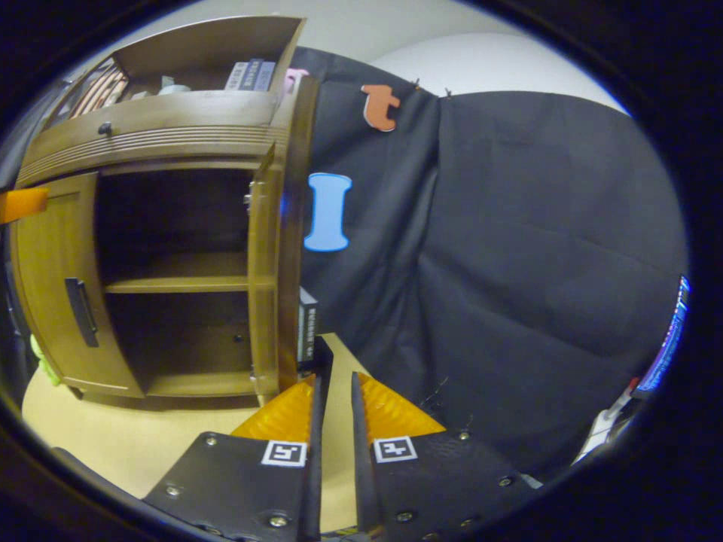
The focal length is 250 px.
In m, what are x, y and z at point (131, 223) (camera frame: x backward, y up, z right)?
(-0.415, 0.157, -0.611)

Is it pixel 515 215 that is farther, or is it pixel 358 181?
pixel 358 181

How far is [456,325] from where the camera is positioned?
2.817ft

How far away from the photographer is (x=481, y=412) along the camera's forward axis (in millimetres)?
721

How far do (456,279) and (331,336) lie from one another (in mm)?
541

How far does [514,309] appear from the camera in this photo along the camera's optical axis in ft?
2.250

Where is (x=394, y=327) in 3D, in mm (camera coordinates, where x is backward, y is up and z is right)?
(-1094, -299, 158)

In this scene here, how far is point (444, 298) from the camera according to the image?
2.956 feet

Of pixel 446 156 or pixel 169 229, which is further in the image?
pixel 446 156

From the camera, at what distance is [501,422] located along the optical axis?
640 mm

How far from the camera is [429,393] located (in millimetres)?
980

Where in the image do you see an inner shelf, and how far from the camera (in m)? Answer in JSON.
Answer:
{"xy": [178, 284], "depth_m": 0.312}

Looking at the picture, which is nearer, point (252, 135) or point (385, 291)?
point (252, 135)

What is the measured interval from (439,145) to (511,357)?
97.6cm

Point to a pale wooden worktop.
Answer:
[95,436]

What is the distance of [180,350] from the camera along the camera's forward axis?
492 mm

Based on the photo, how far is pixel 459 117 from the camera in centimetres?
78.4

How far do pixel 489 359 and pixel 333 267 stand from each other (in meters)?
0.699

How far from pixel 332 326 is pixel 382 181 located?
670 mm
